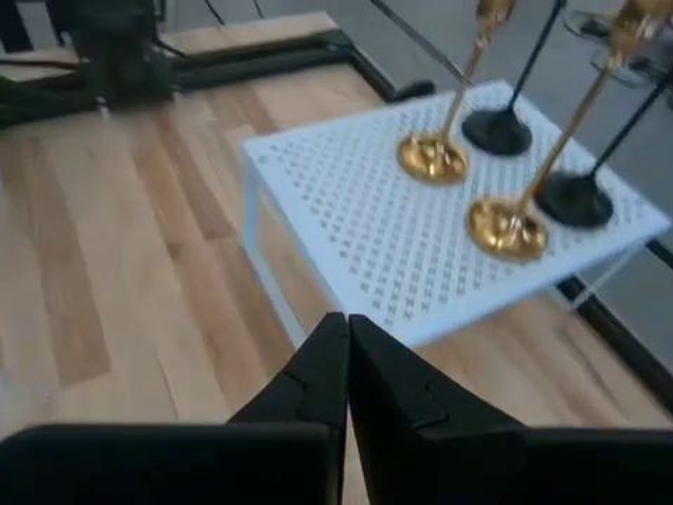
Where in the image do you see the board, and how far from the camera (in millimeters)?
(444, 222), 385 millimeters

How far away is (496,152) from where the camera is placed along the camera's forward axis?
0.448 m

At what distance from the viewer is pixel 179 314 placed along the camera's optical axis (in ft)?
1.530

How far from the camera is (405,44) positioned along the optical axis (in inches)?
104.71

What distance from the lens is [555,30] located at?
3023mm

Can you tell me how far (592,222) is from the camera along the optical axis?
39.9 cm

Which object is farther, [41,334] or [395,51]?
[395,51]

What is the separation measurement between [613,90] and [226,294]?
2.855m

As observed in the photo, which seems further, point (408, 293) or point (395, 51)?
point (395, 51)

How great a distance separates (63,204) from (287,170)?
1.039 ft

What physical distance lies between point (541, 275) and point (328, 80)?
0.536m

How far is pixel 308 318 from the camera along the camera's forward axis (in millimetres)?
488

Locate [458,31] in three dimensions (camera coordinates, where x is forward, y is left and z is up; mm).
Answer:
(2845, -740, 1346)

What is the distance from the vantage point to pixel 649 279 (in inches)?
69.16

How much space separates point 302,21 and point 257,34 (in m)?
0.103

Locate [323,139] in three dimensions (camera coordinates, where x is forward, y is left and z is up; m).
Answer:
(0.429, 0.013, 0.105)

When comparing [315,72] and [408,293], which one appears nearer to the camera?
[408,293]

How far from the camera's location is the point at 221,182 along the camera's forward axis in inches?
23.32
